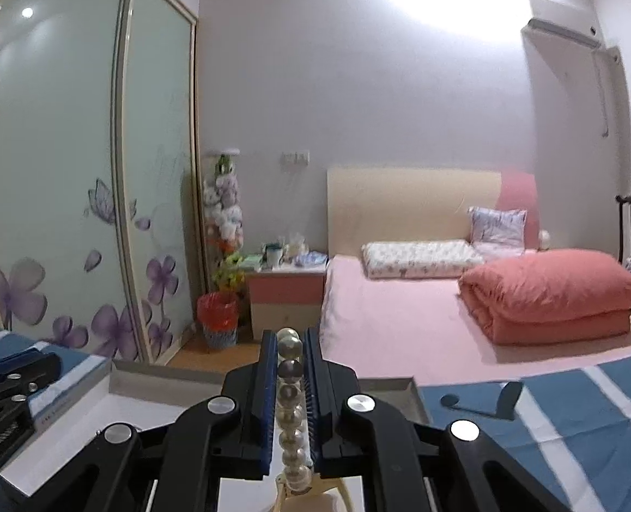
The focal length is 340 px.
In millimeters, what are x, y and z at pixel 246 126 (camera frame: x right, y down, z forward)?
(-449, -857, 2074)

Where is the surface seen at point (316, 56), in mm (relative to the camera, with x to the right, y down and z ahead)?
(26, -1314, 1947)

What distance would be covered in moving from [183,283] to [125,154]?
0.92 meters

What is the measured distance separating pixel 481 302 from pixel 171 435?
4.404 ft

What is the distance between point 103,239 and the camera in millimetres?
1245

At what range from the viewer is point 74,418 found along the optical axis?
0.23 metres

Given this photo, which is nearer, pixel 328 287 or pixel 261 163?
pixel 328 287

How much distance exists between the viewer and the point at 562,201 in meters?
1.97

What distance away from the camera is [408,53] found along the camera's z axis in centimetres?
189.0

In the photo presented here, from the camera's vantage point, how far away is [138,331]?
57.53 inches

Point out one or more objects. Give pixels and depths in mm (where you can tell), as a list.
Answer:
- tray (126, 375): 311 mm
- white pearl bracelet (291, 407)

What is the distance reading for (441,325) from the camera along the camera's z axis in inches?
45.48

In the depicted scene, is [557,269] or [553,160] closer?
[557,269]

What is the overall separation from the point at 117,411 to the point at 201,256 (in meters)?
2.03

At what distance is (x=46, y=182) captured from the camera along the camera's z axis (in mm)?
885

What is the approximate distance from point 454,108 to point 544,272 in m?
1.42

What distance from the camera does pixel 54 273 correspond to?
0.94 meters

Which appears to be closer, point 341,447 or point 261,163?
point 341,447
